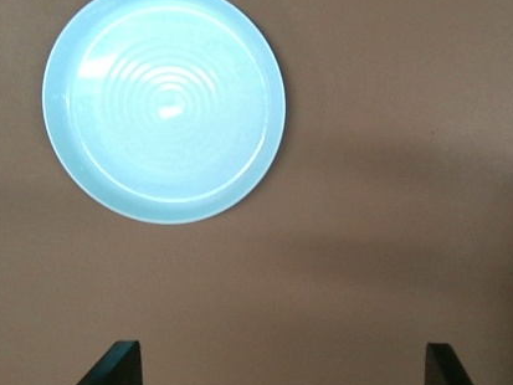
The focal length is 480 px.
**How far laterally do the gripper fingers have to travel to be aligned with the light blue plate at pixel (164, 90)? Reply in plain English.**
Around 10.9 cm to the left.

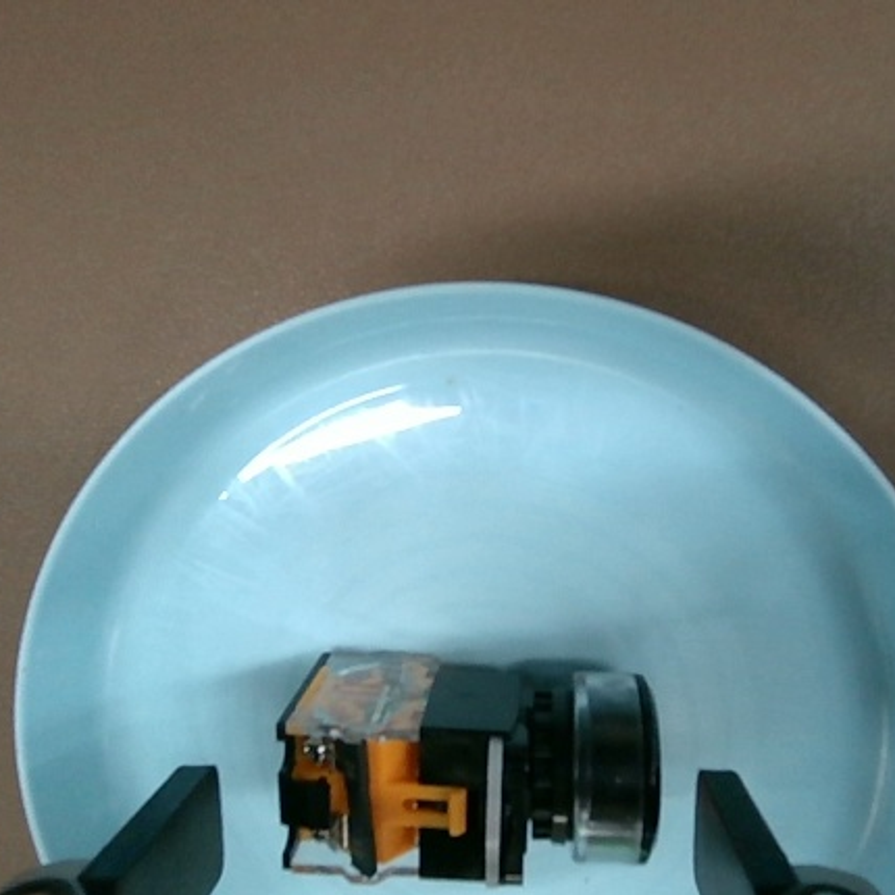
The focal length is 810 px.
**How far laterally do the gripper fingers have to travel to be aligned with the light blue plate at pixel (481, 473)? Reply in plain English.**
Around 0.5 cm to the right.

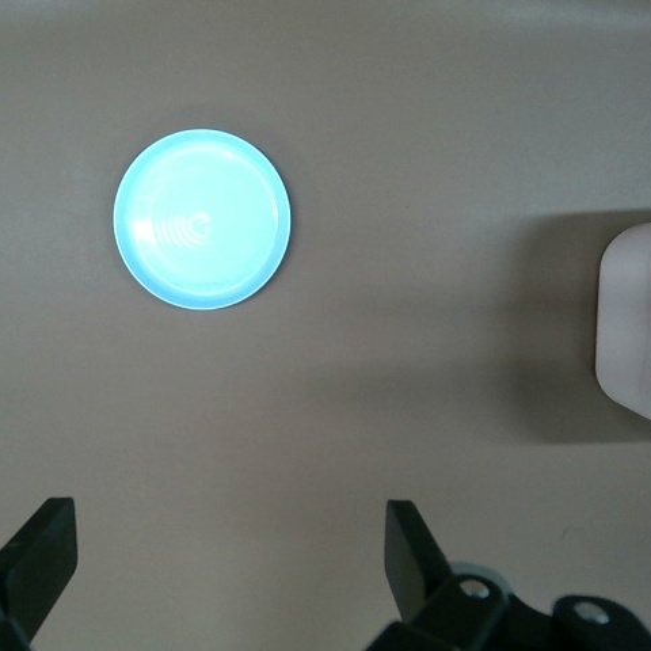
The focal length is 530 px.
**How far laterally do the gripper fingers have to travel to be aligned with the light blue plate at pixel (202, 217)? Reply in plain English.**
Around 5.5 cm to the left.

